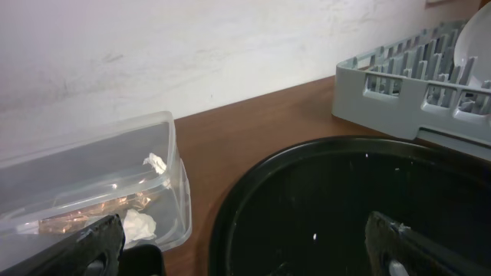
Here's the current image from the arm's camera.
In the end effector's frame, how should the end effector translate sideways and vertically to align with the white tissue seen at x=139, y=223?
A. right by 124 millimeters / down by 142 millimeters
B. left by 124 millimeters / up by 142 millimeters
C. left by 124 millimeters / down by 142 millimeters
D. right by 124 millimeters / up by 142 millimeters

C

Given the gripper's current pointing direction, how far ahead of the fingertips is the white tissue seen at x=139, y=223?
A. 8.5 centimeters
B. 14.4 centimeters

B

